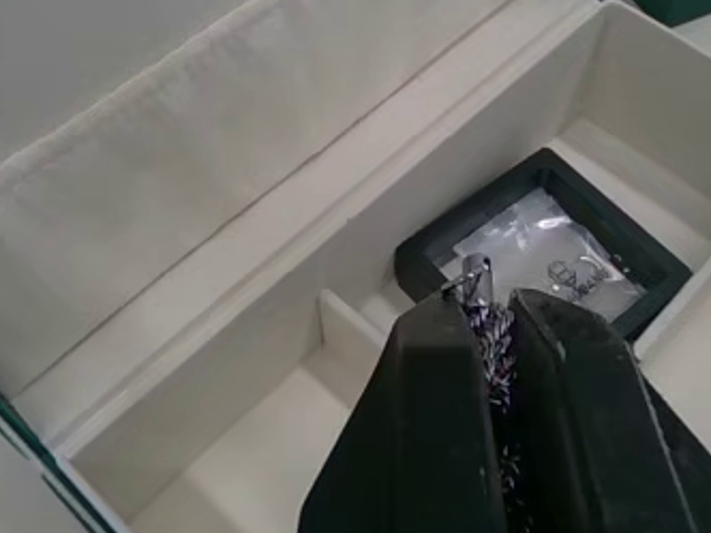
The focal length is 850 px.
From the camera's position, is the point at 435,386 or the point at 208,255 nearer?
the point at 435,386

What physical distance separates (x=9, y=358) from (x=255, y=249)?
6.9 centimetres

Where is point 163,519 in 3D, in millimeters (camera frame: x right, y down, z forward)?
(-55, 73, 252)

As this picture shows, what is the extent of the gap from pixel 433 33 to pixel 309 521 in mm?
226

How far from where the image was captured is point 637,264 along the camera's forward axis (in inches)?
10.54

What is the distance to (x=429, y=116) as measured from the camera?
0.865ft

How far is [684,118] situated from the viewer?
0.897 ft

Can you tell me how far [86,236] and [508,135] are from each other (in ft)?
0.468

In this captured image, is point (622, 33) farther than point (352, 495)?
Yes

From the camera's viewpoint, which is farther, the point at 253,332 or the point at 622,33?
the point at 622,33

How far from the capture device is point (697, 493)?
0.216 ft

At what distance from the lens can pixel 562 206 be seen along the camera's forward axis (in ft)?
0.936

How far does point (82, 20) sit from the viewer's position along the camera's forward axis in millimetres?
190

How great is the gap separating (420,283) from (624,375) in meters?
0.199

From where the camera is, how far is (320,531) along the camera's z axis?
0.221 feet

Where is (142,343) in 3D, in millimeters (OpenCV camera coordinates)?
(-56, 20, 227)

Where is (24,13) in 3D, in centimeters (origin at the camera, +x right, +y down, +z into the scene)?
(-7.0, -5.4, 18.1)

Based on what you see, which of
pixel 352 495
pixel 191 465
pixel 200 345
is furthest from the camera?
pixel 191 465

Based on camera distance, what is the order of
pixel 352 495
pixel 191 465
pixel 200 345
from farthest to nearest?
pixel 191 465
pixel 200 345
pixel 352 495

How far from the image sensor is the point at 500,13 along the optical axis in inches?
11.24

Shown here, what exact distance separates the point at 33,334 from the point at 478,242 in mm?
142

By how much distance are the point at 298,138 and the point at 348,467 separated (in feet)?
0.611

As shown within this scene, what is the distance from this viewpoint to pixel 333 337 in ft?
0.847
